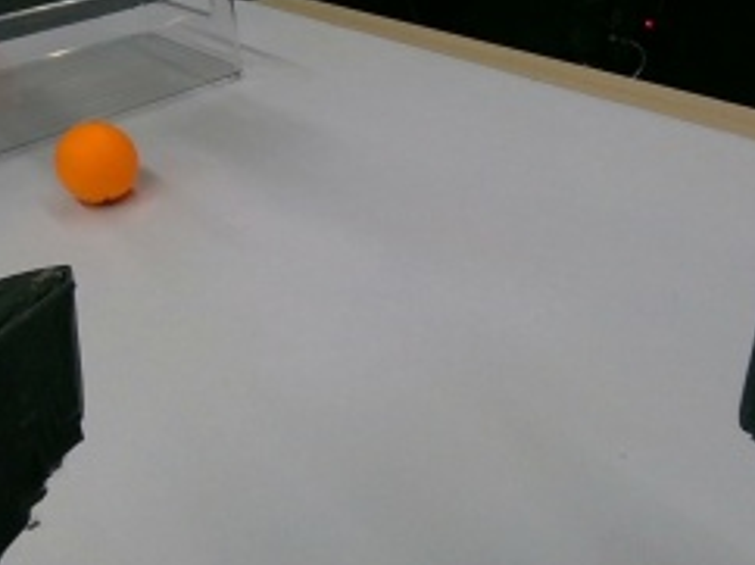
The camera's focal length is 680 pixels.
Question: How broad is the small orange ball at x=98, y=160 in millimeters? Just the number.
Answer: 40

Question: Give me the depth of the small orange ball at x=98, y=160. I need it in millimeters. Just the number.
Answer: 321

